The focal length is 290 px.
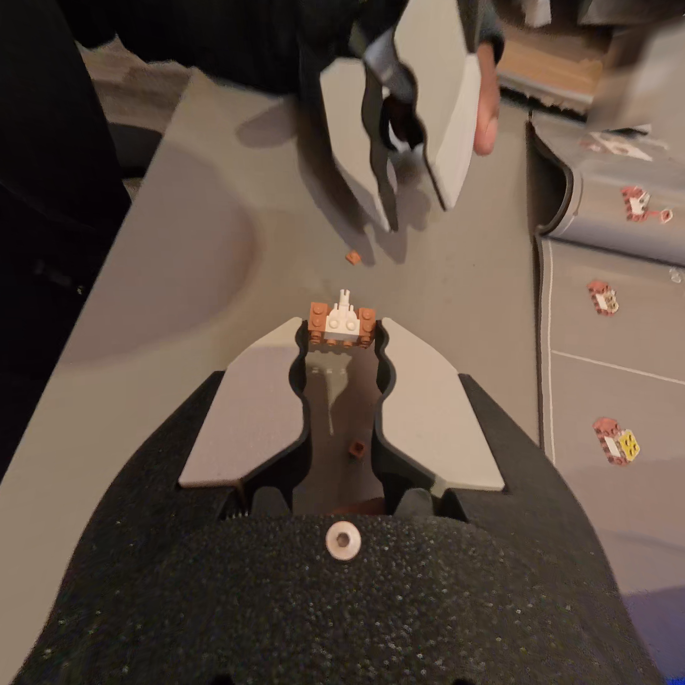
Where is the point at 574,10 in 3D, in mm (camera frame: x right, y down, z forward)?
(281, -402, 348)

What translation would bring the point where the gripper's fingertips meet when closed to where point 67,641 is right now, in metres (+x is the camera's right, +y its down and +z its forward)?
(-0.039, 0.053, -0.102)

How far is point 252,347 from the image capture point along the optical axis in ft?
0.34

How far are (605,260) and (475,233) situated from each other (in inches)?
3.63

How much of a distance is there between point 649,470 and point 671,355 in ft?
0.26

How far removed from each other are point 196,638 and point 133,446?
141 millimetres

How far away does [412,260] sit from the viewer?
0.669ft

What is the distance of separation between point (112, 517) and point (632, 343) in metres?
0.27

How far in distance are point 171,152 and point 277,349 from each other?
22.2 centimetres

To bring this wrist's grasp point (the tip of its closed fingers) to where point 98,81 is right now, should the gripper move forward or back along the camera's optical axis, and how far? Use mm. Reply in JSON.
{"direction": "forward", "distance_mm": 1254}

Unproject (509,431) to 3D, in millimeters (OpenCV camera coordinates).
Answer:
(44, 23, 75)

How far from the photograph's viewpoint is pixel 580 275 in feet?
0.66

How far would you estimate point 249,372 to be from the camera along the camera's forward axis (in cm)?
9.3

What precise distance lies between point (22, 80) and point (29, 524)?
8.69 inches

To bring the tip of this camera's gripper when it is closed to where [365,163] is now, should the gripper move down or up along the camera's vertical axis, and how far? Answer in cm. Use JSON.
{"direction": "up", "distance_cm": 8.2}

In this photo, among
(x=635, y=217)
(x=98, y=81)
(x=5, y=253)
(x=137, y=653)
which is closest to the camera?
(x=137, y=653)

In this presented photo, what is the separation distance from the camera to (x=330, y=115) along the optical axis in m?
0.15

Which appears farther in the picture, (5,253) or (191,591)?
(5,253)

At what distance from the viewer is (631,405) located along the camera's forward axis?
174 millimetres

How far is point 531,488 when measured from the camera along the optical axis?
0.204ft

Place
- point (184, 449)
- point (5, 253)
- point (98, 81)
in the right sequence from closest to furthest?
1. point (184, 449)
2. point (5, 253)
3. point (98, 81)

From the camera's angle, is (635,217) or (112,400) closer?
(112,400)

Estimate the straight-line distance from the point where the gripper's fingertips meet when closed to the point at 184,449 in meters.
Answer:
0.09

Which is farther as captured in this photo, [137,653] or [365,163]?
[365,163]

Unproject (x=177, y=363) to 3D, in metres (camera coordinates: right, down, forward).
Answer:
(-0.095, 0.012, 0.166)

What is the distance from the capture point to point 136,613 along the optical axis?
4.1 centimetres

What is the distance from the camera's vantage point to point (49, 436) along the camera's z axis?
0.15 m
